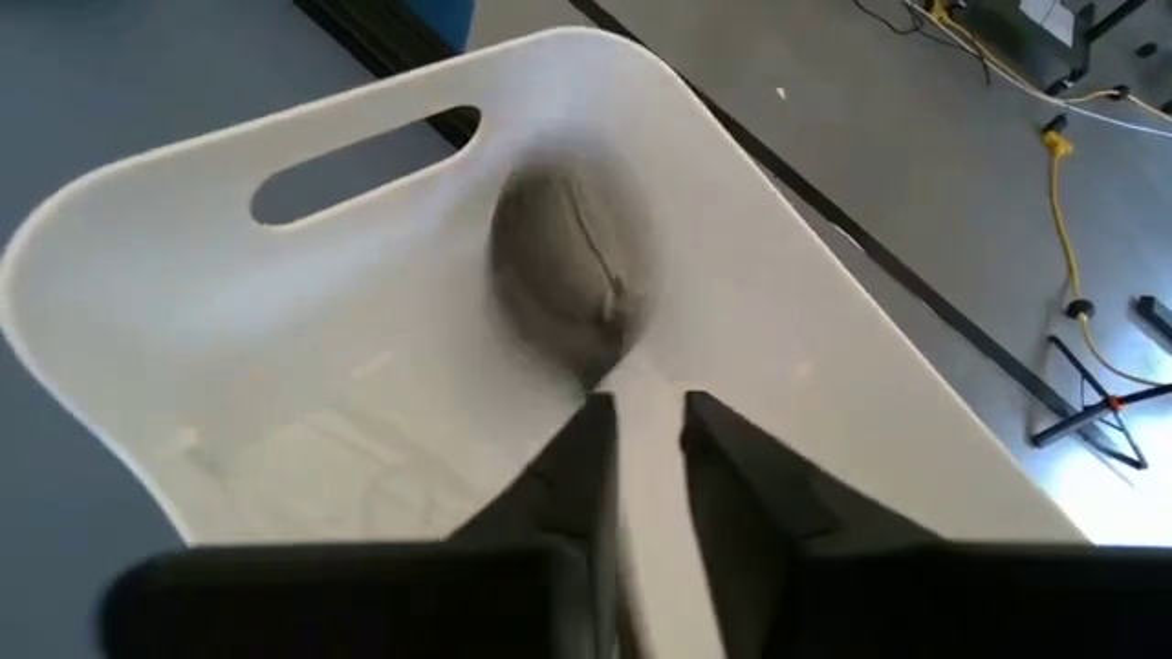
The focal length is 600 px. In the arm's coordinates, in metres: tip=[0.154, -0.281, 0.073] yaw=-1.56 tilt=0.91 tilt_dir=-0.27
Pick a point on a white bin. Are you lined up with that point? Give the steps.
White bin: pixel (282, 359)
Going straight down, the gripper lands at: (527, 514)
Gap right in the image ≈ -0.073 m
Gap up in the image ≈ 0.031 m
Image right, in the arm's axes = (cos(yaw), sin(yaw)) = (cos(-1.56), sin(-1.56)) = (0.011, -1.000)
Image up, in the arm's axes = (-sin(yaw), cos(yaw)) = (1.000, 0.011)
Move = gap right × image right + gap up × image up = -0.073 × (0.011, -1.000) + 0.031 × (1.000, 0.011) = (0.030, 0.073) m
New position = tip + move = (0.154, -0.281) + (0.030, 0.073) = (0.184, -0.208) m
Distance to move = √(0.030² + 0.073²) = 0.079 m
Lined up (within 0.02 m)? 0.079 ≥ 0.02, so no
